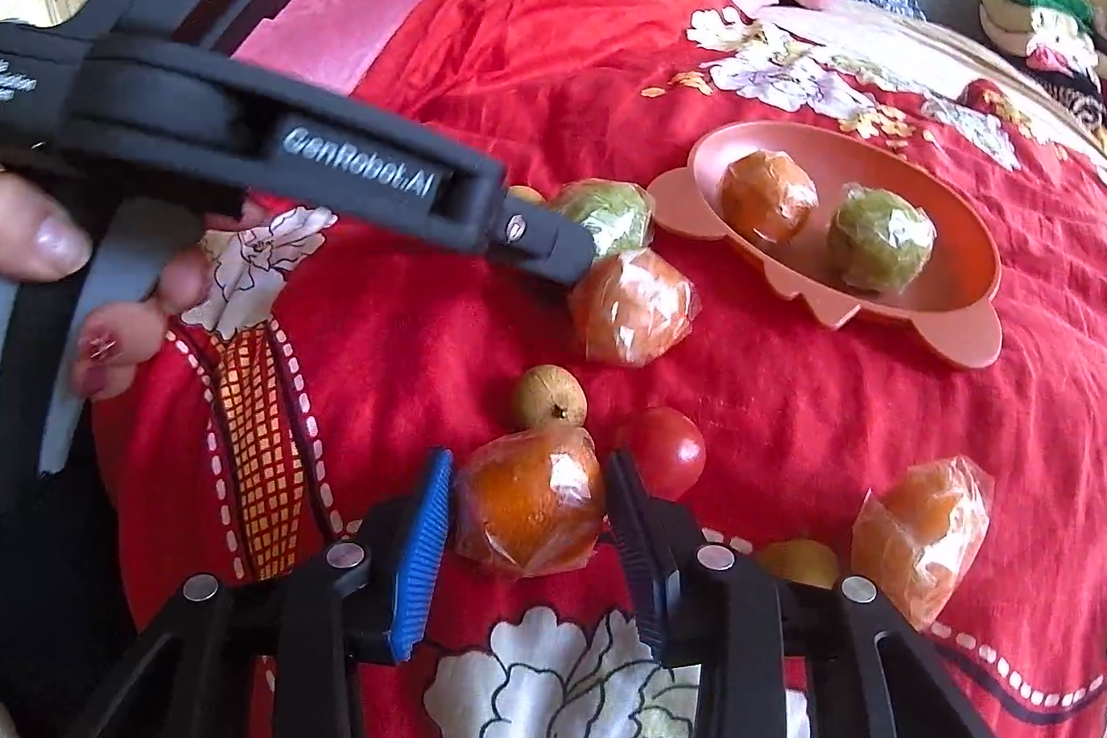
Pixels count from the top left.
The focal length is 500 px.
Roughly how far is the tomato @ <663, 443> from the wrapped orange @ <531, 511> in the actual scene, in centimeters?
4.3 cm.

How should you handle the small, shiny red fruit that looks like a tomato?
Grip it gently with light, even pressure so that its smooth skin doesn't split or slip.

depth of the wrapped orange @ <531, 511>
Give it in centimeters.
10.1 cm.

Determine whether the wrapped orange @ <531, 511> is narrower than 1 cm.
No.

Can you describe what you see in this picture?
Over a red floral cloth, a black gripper has its jaws around a plastic-wrapped orange fruit, with other fruits scattered nearby, an orange-pink dish holding two wrapped fruits, and a hand with another black device at the left.

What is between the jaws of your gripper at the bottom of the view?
An orange fruit wrapped in clear plastic.

